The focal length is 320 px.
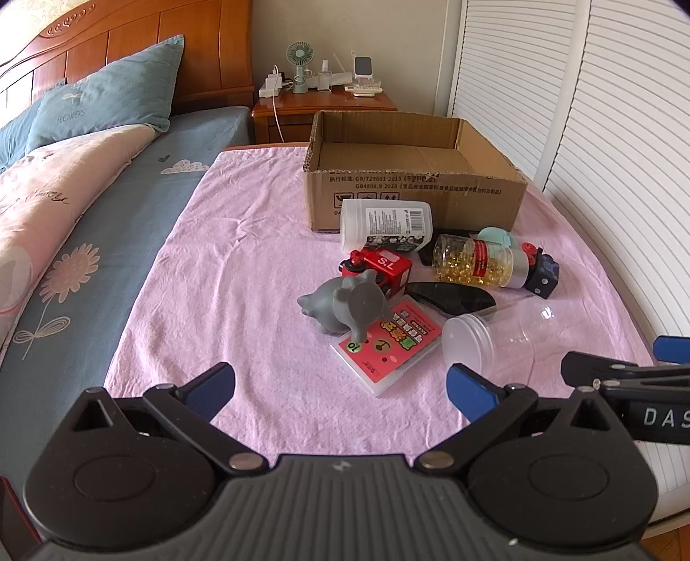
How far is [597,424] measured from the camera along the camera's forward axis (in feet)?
0.213

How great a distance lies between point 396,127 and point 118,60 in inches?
42.98

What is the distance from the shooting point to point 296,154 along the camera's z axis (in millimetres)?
508

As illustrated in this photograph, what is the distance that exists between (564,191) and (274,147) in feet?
2.094

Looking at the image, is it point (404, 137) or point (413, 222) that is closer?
point (413, 222)

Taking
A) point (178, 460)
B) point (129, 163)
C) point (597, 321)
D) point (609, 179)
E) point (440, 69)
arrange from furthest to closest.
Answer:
1. point (440, 69)
2. point (129, 163)
3. point (609, 179)
4. point (597, 321)
5. point (178, 460)

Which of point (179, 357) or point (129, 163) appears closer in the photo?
point (179, 357)

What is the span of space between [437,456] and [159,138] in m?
1.075

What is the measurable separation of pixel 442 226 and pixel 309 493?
0.341 meters

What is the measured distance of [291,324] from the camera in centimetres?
27.1

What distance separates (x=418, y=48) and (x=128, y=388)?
1.476 m

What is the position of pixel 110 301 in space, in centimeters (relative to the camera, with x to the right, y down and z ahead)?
(-34.0, 2.9, 38.1)

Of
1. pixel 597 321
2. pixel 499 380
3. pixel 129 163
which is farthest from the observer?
pixel 129 163

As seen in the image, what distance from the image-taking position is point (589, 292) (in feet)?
0.983

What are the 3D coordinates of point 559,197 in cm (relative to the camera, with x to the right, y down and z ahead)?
(50.7, -19.9, 62.7)

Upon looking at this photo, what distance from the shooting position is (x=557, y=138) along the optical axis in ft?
1.935

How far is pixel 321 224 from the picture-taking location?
34.6 cm

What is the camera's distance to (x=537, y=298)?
29.5cm

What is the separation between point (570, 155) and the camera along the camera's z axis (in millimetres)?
563

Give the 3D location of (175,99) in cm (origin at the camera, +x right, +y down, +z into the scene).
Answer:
(-63.6, -68.7, 96.1)

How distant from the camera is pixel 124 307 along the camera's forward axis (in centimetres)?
37.6

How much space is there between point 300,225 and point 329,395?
0.684ft
